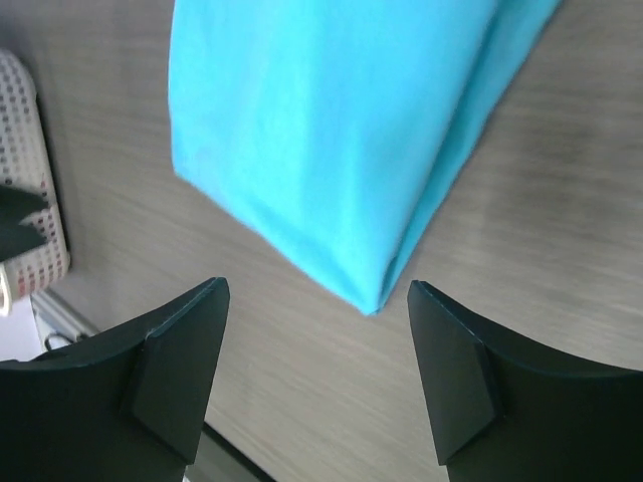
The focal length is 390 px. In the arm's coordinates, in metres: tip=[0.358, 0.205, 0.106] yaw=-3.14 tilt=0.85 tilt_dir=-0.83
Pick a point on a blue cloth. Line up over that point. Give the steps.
Blue cloth: at (329, 117)
Where the gripper would land: (408, 241)
Gap right in the picture: about -0.045 m
Gap up in the picture: about 0.063 m
Picture right, in the arm's axes = (cos(yaw), sin(yaw)) = (cos(-3.14), sin(-3.14)) = (-1.000, -0.002)
Picture up, in the arm's axes = (-sin(yaw), cos(yaw)) = (0.002, -1.000)
Move = gap right * picture right + gap up * picture up = -0.045 * (-1.000, -0.002) + 0.063 * (0.002, -1.000) = (0.045, -0.063) m
Goal = tip + move = (0.358, 0.205) + (0.045, -0.063) = (0.403, 0.142) m
Distance to move = sqrt(0.045^2 + (-0.063)^2) = 0.077 m
Already lined up (within 0.02 m)? 0.077 >= 0.02, so no
